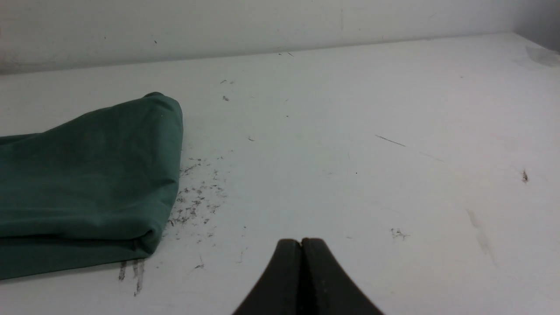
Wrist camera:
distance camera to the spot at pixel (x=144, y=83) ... 649 millimeters
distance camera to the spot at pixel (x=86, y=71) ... 711 millimeters
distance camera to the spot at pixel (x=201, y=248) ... 327 millimeters
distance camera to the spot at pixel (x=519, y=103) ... 520 millimeters
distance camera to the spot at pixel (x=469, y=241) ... 320 millimeters
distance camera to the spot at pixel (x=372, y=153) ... 435 millimeters
